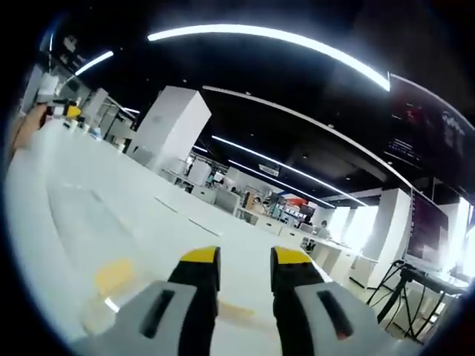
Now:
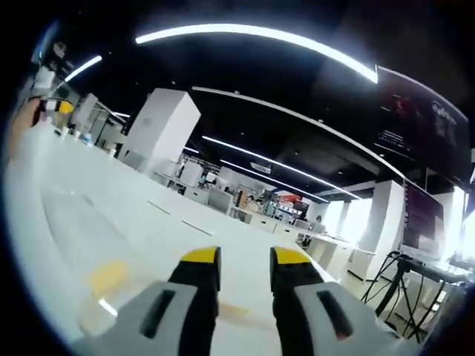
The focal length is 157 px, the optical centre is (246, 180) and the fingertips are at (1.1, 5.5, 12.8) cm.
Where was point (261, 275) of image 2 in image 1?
[262, 275]
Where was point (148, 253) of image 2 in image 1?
[154, 251]
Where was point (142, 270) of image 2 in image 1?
[147, 268]
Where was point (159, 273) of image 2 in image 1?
[165, 272]
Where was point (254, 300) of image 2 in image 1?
[256, 300]
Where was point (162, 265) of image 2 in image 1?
[168, 264]
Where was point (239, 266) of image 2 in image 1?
[242, 267]
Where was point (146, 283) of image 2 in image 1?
[147, 283]
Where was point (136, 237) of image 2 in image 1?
[143, 234]
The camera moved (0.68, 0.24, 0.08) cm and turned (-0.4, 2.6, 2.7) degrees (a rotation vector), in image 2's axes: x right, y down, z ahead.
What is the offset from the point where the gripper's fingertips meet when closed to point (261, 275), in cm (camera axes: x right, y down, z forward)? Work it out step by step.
In image 1: (262, 275)
Lens distortion: too large to triangulate
Estimated depth ≈ 31.5 cm
Right of the camera ≈ 3.5 cm
Down from the camera ≈ 22.2 cm
Offset = (right, down, depth) - fingertips = (3.5, 22.2, 31.5) - (1.1, 5.5, 12.8) = (2.4, 16.7, 18.7) cm
Would the fingertips close on that exact spot? no
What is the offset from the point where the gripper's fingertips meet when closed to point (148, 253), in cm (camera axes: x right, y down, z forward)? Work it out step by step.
In image 1: (154, 251)
Lens distortion: too large to triangulate
Estimated depth ≈ 20.9 cm
Right of the camera ≈ -17.0 cm
Down from the camera ≈ 12.6 cm
Offset = (right, down, depth) - fingertips = (-17.0, 12.6, 20.9) - (1.1, 5.5, 12.8) = (-18.1, 7.1, 8.1) cm
Would the fingertips close on that exact spot? no
